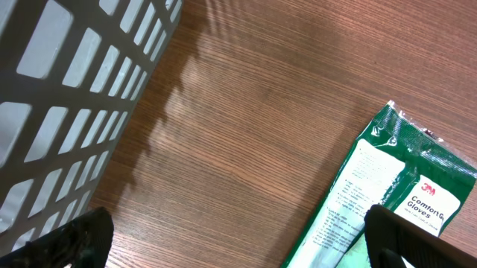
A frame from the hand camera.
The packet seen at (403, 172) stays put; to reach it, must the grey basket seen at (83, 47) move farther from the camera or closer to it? farther
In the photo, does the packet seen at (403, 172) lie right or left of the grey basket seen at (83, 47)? right
